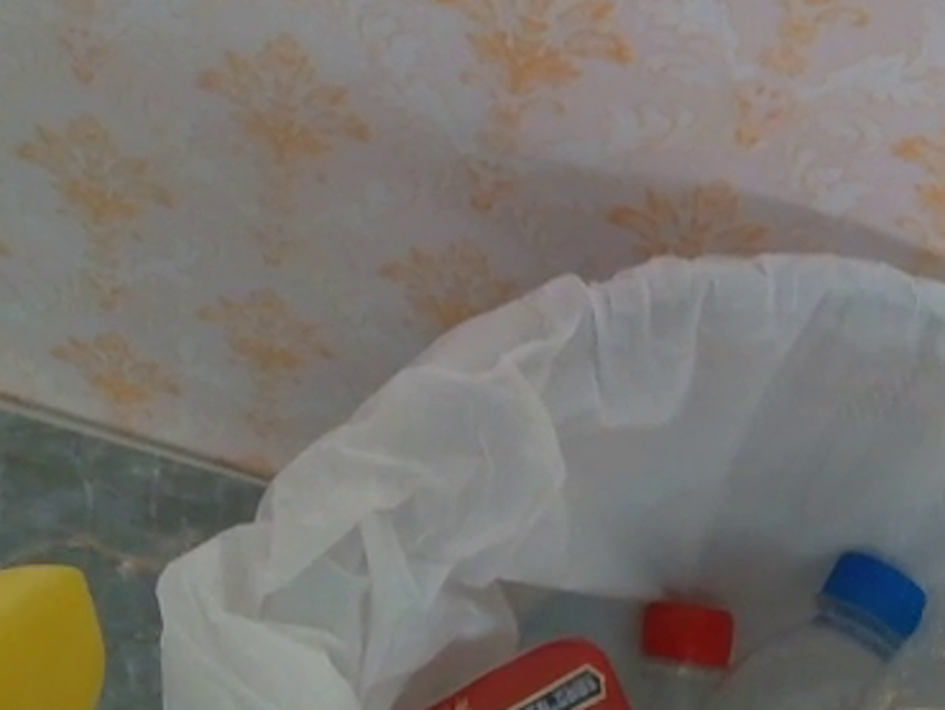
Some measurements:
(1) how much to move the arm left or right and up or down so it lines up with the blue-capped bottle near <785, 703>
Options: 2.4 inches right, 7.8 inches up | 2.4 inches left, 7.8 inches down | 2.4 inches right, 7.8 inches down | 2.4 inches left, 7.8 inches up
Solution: 2.4 inches right, 7.8 inches down
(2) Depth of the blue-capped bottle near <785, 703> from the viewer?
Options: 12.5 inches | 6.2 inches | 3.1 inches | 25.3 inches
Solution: 12.5 inches
